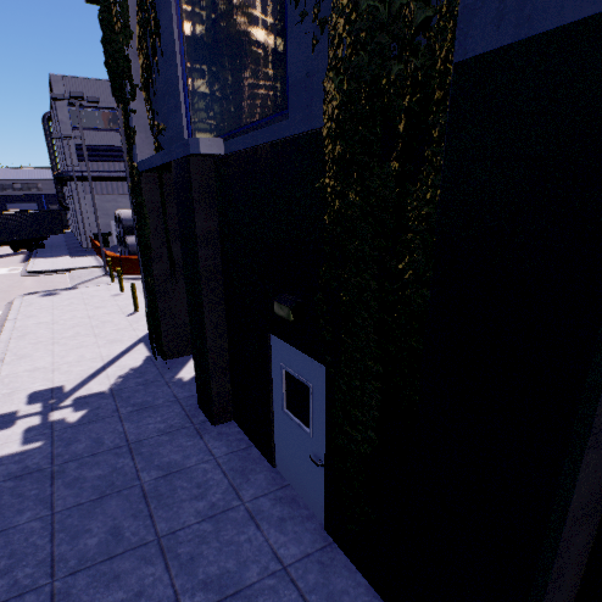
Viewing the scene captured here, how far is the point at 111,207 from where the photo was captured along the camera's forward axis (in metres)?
40.0

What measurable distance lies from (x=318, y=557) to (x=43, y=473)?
191 inches

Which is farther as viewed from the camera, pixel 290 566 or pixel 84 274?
pixel 84 274

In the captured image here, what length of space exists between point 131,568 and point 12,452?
12.9ft

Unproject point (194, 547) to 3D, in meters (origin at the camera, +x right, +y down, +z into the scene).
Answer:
(-1.41, 3.25, 4.78)

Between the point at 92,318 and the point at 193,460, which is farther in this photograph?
the point at 92,318

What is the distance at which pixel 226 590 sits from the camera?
13.8 ft

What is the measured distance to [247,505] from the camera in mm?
5516

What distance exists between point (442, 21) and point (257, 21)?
10.5 ft

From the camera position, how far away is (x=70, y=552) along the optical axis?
15.4 ft

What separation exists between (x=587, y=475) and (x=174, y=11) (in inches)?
343

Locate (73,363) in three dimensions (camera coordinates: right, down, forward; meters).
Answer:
(-6.46, 1.82, 10.66)

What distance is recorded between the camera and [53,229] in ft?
132

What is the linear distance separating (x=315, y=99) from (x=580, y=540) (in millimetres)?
4069

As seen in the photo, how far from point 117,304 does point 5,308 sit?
528 centimetres

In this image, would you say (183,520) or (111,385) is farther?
(111,385)

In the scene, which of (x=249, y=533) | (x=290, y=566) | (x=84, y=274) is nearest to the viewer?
(x=290, y=566)

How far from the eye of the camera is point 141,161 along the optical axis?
903 cm

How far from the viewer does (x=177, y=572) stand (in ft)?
14.5

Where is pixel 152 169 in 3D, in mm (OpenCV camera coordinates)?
(-3355, -2882, 8949)

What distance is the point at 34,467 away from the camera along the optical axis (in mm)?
6323

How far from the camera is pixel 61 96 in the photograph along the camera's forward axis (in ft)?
71.9

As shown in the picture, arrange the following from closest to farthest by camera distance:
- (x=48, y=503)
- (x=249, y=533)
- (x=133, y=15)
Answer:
(x=249, y=533) < (x=48, y=503) < (x=133, y=15)
